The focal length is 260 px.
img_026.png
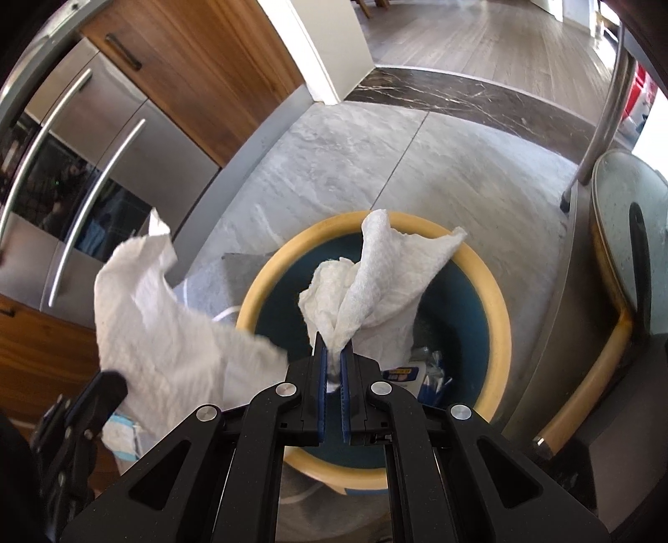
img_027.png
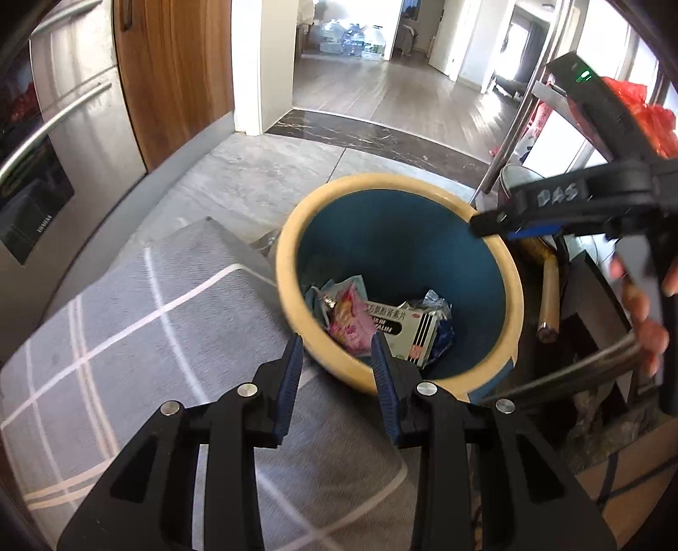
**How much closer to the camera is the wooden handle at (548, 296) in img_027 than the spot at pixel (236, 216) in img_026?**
41.2 centimeters.

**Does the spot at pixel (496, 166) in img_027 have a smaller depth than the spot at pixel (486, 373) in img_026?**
No.

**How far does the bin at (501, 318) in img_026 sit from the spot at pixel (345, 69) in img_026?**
90.3 centimeters.

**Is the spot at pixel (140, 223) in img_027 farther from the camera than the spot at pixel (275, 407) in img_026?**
Yes.

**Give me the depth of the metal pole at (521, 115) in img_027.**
38.5 centimeters.

